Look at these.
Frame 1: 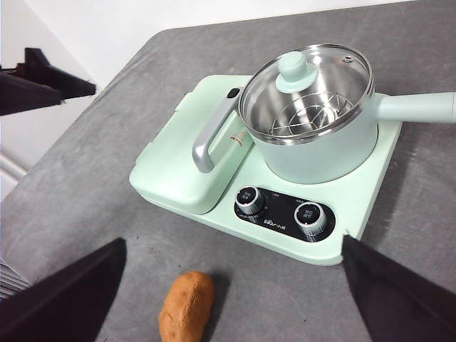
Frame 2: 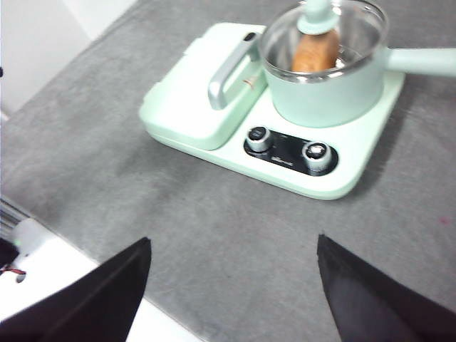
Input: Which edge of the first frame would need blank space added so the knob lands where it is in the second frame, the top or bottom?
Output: Bottom
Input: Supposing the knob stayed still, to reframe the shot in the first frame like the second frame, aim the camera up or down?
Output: Down
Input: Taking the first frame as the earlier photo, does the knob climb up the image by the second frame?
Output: Yes
